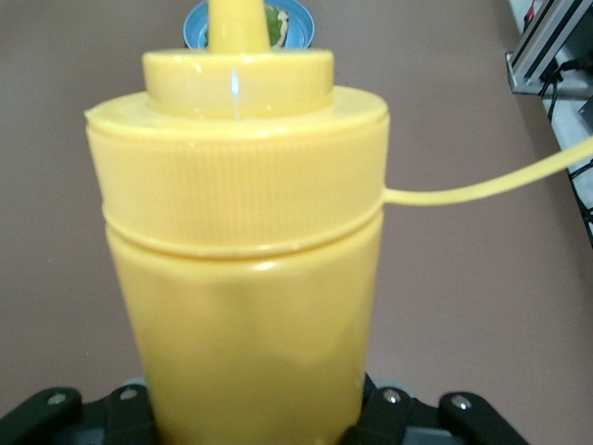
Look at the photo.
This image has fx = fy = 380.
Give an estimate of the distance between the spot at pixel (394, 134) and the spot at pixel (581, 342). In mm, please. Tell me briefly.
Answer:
It comes to 313 mm.
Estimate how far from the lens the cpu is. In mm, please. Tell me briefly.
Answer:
This photo doesn't show any cpu.
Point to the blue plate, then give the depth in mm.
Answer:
(300, 24), 589 mm
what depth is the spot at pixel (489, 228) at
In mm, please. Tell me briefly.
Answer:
Depth: 439 mm.
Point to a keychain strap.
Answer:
I can't answer that: there isn't a keychain strap in the photo.
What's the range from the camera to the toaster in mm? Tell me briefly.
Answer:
I don't see the toaster anywhere in the frame.
